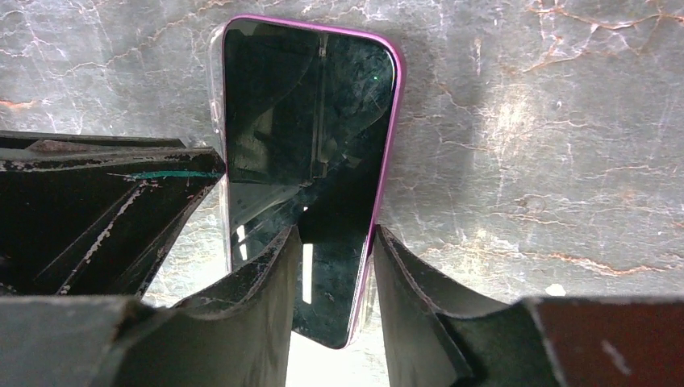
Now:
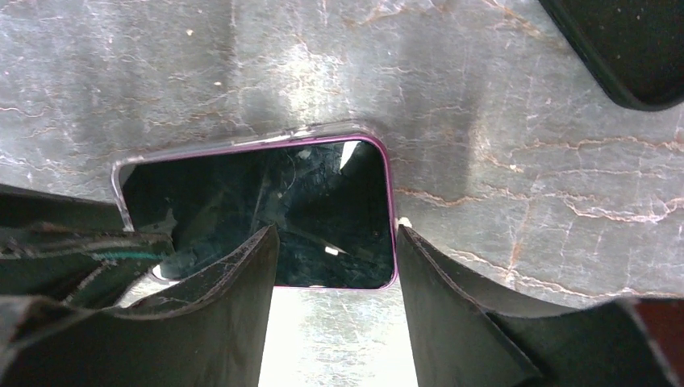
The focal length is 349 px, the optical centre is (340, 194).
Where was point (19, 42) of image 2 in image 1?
[124, 96]
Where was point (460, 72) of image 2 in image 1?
[655, 126]
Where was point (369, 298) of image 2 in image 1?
hidden
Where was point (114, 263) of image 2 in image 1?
moved
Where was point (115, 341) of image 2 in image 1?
on the gripper
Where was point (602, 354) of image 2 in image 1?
on the gripper
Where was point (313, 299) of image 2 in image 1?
hidden
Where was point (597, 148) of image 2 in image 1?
out of view
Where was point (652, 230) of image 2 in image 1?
out of view
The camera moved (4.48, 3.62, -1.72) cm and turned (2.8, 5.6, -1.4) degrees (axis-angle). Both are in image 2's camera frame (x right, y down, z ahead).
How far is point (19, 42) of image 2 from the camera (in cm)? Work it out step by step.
Match in image 1: (124, 96)
Lens distortion: small
Corrected for the turn = (124, 96) rotated by (-2.8, -5.6, 1.4) degrees = (79, 102)
Shift in x = 79 - 19 = 60 px
Pixels from centre = 79 - 340 = -261 px
Depth = (focal length * move right - pixels from centre * move ahead) / shift = (349 * 4.48 - (-261) * (-1.72)) / 60 = (1563.52 - 448.92) / 60 = 1114.6 / 60 = 18.6 cm
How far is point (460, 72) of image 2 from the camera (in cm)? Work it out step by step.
Match in image 1: (655, 126)
Lens distortion: small
Corrected for the turn = (655, 126) rotated by (-2.8, -5.6, 1.4) degrees = (597, 155)
Shift in x = 597 - 460 = 137 px
Pixels from centre = 597 - 340 = 257 px
Depth = (focal length * move right - pixels from centre * move ahead) / shift = (349 * 4.48 - 257 * (-1.72)) / 137 = (1563.52 - (-442.04)) / 137 = 2005.56 / 137 = 14.6 cm
